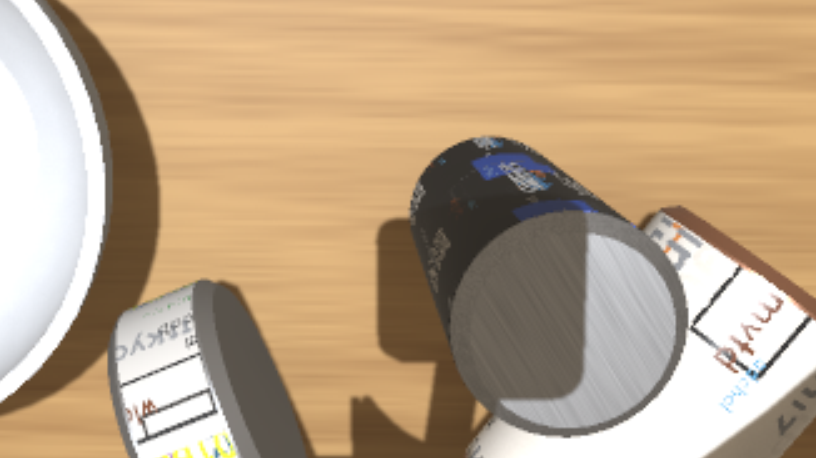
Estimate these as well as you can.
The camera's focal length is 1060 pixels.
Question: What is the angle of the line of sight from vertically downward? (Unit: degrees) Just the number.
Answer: 13

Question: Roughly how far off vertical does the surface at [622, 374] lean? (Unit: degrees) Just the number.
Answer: 90

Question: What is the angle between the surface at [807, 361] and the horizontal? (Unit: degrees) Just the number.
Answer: 13

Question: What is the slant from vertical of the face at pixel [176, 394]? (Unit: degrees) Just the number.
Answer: 57

